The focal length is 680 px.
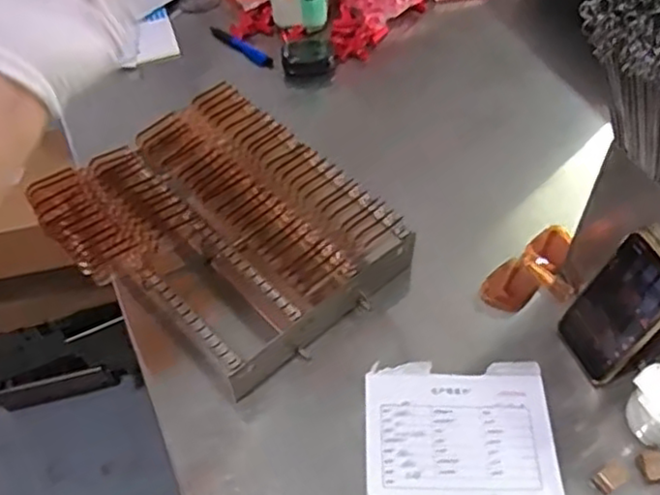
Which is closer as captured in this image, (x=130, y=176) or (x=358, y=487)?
(x=358, y=487)

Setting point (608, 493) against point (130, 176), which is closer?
point (608, 493)

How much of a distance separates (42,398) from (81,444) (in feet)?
0.48

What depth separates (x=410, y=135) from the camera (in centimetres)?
87.3

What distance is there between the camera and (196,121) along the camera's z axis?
30.82 inches

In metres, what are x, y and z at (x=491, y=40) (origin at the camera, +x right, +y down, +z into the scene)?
(0.236, -0.303, 1.003)

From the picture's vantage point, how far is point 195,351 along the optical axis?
2.228 ft

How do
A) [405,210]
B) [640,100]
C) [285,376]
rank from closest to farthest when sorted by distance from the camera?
1. [640,100]
2. [285,376]
3. [405,210]

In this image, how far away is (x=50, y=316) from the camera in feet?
3.92

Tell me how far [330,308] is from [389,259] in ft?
0.27

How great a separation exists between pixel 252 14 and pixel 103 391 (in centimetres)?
96.0

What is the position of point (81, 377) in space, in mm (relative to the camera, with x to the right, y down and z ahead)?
(-556, 291, 1534)

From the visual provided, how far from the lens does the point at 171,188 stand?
0.74 meters

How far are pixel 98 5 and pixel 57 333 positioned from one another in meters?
1.01

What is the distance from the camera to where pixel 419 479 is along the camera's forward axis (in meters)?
0.62

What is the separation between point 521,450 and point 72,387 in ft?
3.94

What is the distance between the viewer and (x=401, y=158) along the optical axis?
82.5cm

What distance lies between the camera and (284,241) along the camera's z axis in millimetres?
677

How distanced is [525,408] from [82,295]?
809 mm

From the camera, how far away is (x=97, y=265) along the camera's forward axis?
69.3cm

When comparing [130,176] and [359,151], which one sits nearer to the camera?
[130,176]

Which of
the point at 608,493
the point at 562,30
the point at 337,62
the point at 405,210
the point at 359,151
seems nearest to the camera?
the point at 608,493

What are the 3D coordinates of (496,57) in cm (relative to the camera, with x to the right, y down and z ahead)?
(23.5, -26.7, 96.4)
